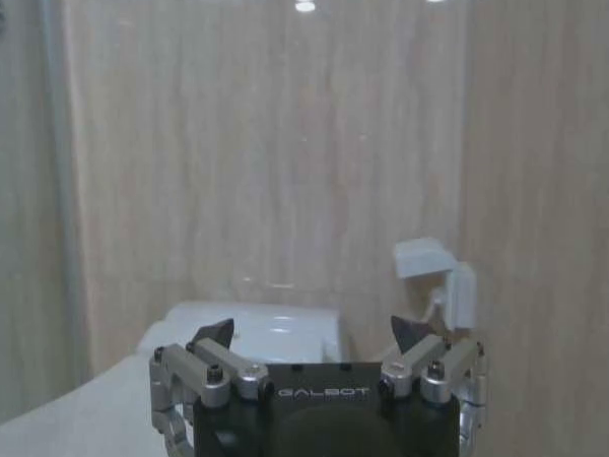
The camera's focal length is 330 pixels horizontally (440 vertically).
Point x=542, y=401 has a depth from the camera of 16 inches.
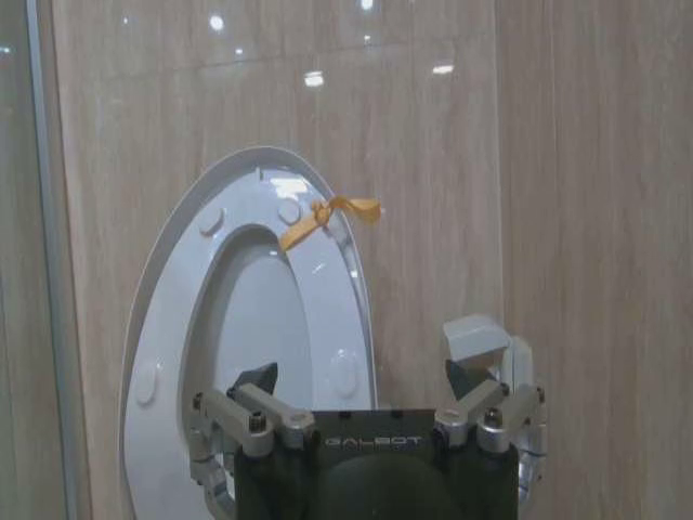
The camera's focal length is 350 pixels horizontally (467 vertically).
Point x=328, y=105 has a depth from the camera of 32 inches.
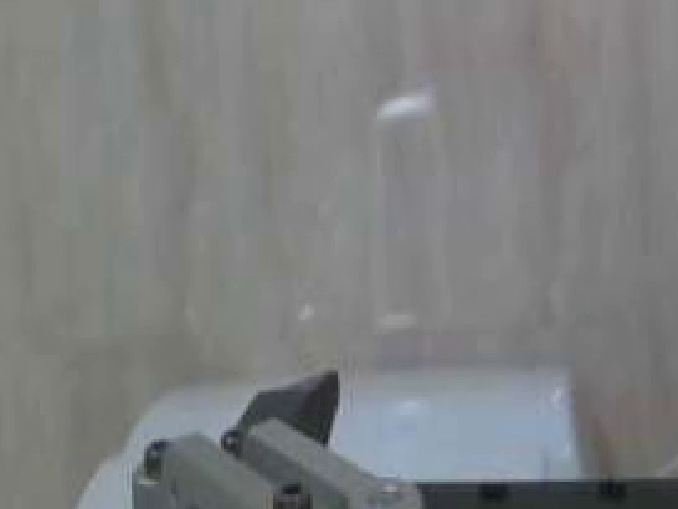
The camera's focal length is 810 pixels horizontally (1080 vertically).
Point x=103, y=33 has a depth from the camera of 36 inches.
